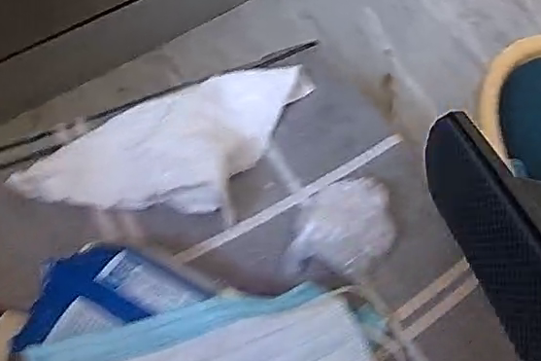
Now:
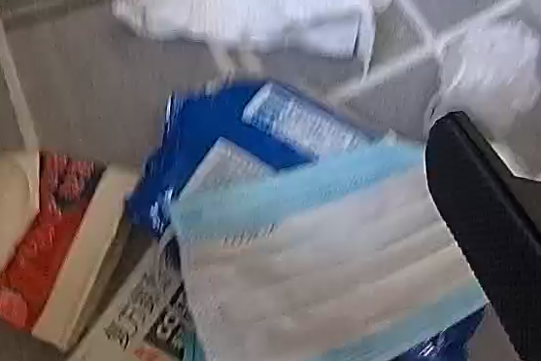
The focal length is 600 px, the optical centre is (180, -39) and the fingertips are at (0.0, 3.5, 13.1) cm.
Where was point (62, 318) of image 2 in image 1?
out of view
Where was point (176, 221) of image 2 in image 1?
out of view
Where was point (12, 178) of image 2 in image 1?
out of view
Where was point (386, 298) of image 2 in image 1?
out of view
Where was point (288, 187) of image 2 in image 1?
[129, 336]
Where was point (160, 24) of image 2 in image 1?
[49, 192]
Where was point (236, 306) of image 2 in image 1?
out of view
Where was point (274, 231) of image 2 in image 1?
out of view
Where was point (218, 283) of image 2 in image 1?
out of view
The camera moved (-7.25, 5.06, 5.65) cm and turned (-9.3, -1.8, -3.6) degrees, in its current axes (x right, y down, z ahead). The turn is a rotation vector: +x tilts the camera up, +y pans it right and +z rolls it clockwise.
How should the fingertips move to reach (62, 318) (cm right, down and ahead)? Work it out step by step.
In image 1: out of view, so can't triangulate
Depth ≈ 22.2 cm
Right of the camera ≈ -5.1 cm
Down from the camera ≈ 15.4 cm
From the fingertips = (right, down, depth) - fingertips = (-5.1, 15.4, 22.2) - (0.0, 3.5, 13.1) = (-5.1, 11.9, 9.1) cm
Between the fingers? no
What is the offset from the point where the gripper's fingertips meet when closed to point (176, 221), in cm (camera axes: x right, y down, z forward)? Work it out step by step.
In image 1: out of view, so can't triangulate
Depth ≈ 21.0 cm
Right of the camera ≈ -0.2 cm
Down from the camera ≈ 9.7 cm
From the fingertips = (right, down, depth) - fingertips = (-0.2, 9.7, 21.0) - (0.0, 3.5, 13.1) = (-0.2, 6.2, 7.9) cm
Between the fingers? no
